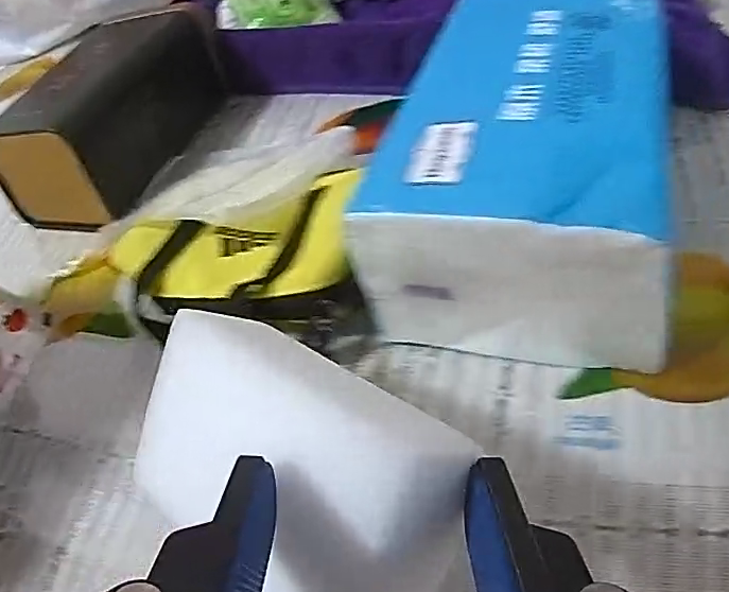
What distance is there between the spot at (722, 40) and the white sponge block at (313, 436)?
27.2 centimeters or so.

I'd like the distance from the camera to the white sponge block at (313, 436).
The camera is 12.0 centimeters from the white sponge block at (313, 436).

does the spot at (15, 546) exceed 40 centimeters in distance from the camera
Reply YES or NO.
NO

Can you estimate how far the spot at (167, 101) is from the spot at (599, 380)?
Estimated: 24.6 centimeters.

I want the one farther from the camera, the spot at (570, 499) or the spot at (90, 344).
The spot at (90, 344), by depth.

